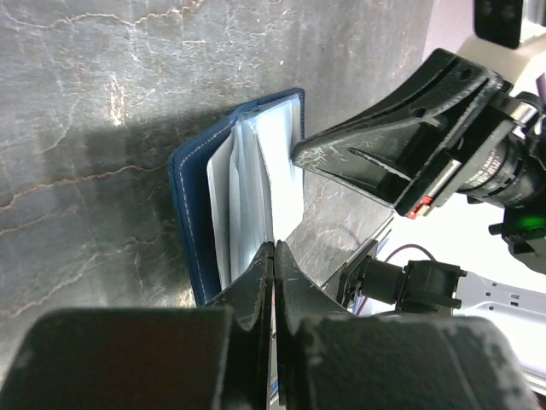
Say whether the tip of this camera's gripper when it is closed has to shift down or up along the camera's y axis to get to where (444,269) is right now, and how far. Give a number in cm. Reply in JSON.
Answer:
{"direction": "down", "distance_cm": 7.1}

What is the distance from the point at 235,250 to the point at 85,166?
9.2 centimetres

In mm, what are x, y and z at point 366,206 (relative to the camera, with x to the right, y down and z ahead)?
(135, 0, 512)

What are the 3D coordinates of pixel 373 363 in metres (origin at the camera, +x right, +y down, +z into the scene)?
(0.009, 0.014, 0.030)

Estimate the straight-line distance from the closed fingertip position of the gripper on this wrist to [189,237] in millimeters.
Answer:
41

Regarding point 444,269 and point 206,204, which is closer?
point 206,204

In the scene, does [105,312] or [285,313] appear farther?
[285,313]

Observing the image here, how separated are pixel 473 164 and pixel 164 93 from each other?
186 mm

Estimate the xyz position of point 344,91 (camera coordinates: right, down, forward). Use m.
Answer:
(0.063, -0.109, 0.318)

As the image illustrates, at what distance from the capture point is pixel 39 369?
30 mm

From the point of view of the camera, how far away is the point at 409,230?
0.805 metres

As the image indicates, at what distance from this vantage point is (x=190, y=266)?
6.54 inches

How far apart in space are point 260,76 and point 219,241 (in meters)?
0.096

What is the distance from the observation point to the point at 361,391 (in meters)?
0.029

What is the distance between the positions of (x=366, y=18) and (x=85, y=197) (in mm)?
318

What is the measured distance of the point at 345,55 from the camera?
0.298m

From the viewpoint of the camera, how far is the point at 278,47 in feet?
0.656

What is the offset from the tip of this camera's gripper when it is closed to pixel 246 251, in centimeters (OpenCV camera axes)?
(-1.5, 0.5, 3.5)

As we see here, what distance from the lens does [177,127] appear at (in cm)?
14.4

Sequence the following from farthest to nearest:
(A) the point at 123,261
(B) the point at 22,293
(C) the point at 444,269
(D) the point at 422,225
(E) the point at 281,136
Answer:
(D) the point at 422,225 > (C) the point at 444,269 > (E) the point at 281,136 > (A) the point at 123,261 > (B) the point at 22,293

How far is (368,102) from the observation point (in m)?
0.396

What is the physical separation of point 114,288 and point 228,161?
0.260ft

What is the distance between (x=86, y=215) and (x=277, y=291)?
2.92 inches

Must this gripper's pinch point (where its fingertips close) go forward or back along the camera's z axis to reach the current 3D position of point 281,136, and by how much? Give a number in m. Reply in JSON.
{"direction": "forward", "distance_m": 0.053}

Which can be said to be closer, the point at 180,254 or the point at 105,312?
the point at 105,312

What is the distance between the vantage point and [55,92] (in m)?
0.099

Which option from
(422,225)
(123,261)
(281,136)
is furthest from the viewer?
(422,225)
